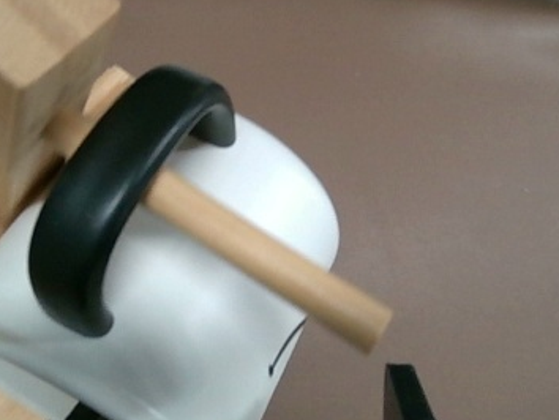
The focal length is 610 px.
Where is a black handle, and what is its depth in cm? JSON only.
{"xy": [171, 105], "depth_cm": 12.2}
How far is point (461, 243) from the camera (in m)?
0.566
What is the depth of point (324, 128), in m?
0.538
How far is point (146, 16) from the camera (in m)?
0.495
